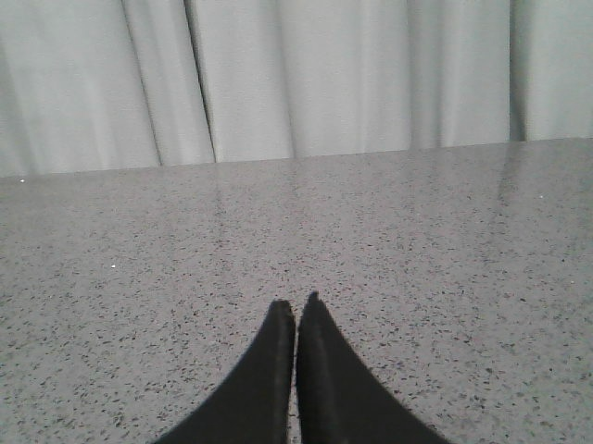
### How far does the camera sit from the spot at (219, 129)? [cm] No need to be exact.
roughly 59 cm

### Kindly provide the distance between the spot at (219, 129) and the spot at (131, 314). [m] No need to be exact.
roughly 0.34 m

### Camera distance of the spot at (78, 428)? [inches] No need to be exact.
roughly 8 in

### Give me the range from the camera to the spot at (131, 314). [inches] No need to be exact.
roughly 12 in

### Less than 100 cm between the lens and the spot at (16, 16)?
yes

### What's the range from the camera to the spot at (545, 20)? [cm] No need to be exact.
roughly 56 cm

